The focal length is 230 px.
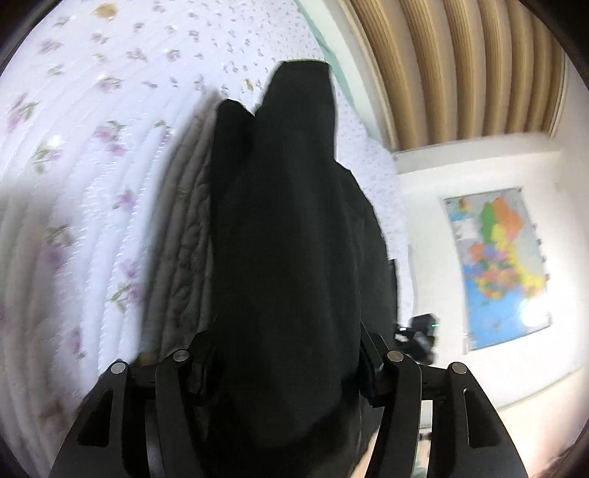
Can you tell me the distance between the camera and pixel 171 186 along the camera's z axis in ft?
0.406

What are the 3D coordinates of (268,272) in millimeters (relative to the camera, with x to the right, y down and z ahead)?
(-8, 9, 83)

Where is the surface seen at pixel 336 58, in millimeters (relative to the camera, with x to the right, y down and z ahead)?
(189, -758, 657)

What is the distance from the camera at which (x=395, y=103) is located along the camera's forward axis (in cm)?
80.8

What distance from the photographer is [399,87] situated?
0.719m

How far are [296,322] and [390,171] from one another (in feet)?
3.746

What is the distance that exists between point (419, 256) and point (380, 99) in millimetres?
826

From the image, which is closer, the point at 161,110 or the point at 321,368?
the point at 321,368

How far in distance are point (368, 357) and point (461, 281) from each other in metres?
1.212

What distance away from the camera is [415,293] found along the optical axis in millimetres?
1048

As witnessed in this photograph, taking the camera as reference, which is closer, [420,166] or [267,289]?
[267,289]

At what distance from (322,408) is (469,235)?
4.309 feet

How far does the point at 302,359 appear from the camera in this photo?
0.072 meters

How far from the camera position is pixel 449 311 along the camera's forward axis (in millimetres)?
914

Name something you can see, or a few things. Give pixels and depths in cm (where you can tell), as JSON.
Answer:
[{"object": "black garment", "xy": [290, 239], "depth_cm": 8.6}, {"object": "floral quilt", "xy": [74, 146]}, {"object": "wall map", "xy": [496, 268]}]

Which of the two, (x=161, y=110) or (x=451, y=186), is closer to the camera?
(x=161, y=110)

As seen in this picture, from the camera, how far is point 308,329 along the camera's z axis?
3.01 inches

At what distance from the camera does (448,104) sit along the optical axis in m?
0.723
